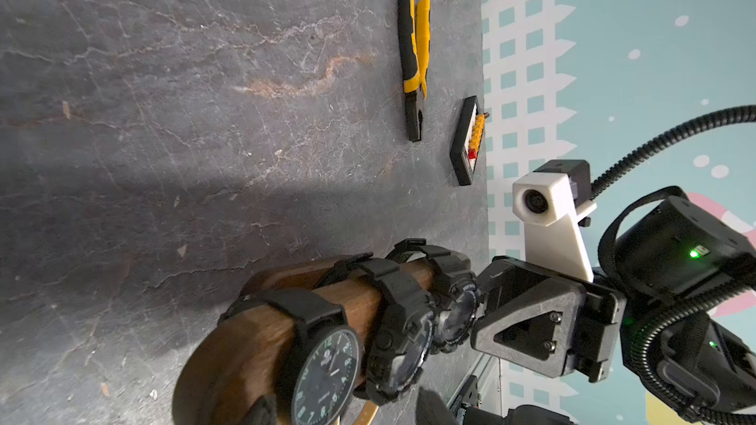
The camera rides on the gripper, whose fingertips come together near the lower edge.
From the end effector fingertips to the dial watch located at [325, 381] it is 23 mm.
